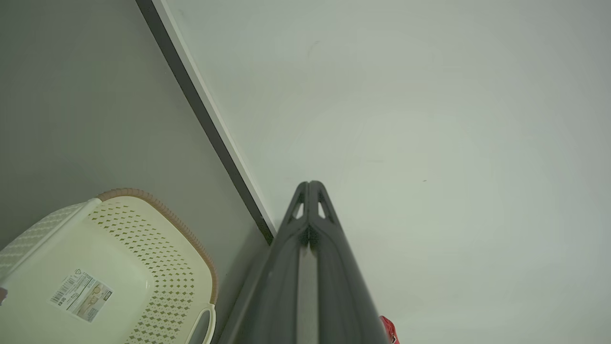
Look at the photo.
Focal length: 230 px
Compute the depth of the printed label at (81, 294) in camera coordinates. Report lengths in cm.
36 centimetres
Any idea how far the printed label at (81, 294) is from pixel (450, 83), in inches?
31 inches
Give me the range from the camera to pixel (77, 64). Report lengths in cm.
38 centimetres
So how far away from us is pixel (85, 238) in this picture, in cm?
37 centimetres
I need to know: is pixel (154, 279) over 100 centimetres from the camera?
no
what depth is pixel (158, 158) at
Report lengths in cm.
53 centimetres
